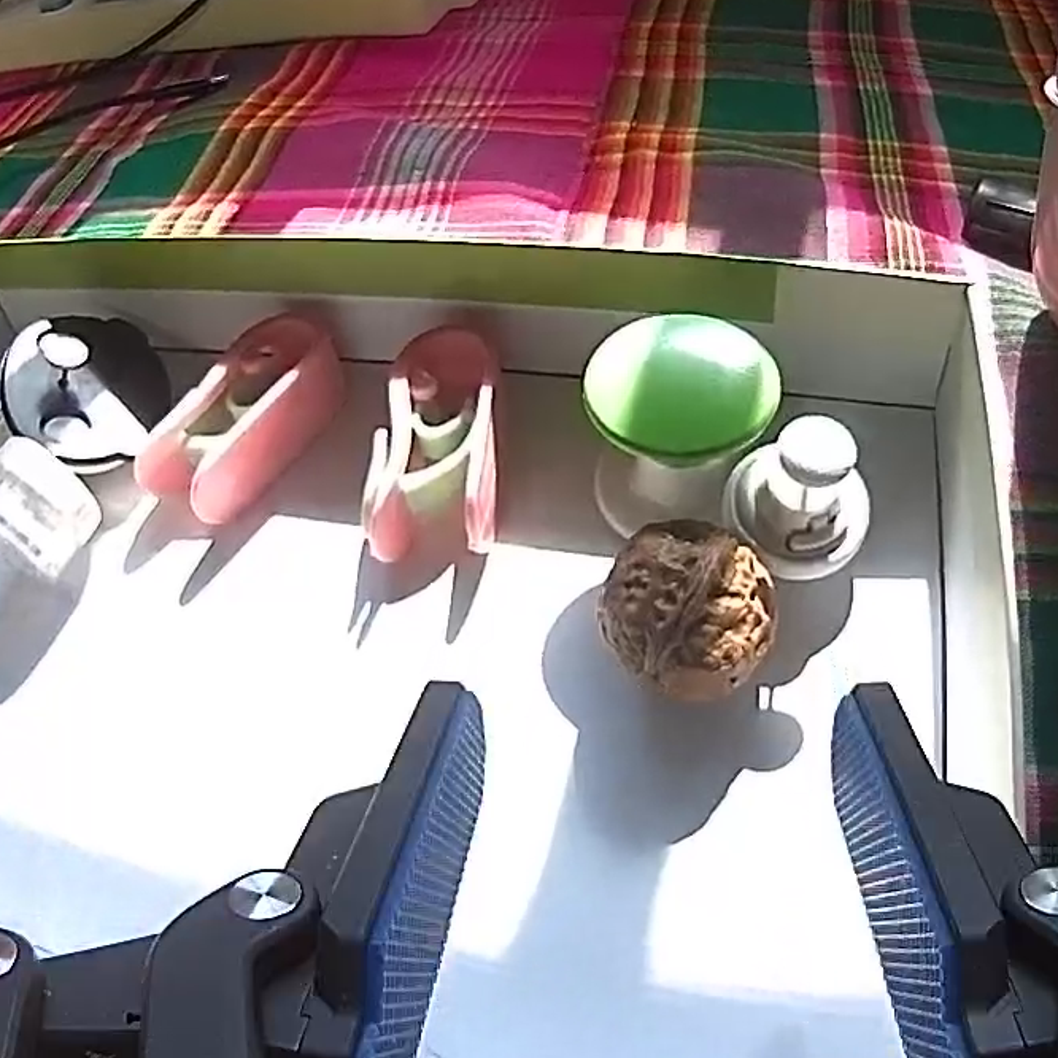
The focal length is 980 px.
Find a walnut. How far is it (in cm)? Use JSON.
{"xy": [687, 617], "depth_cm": 14.7}
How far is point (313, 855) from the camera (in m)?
0.083
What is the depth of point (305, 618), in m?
0.174
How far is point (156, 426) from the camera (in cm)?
19.9
